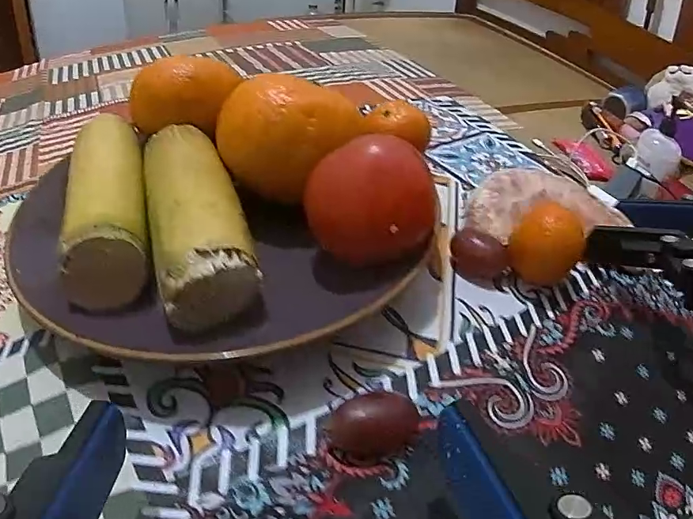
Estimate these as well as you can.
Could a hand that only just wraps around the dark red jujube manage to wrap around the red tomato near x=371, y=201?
no

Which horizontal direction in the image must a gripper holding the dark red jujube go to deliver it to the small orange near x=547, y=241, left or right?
right

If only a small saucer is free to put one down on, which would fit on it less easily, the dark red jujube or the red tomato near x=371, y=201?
the red tomato

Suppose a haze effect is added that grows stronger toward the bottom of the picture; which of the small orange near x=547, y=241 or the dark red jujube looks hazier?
the dark red jujube

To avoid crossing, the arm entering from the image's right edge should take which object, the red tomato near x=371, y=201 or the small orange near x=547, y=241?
the small orange

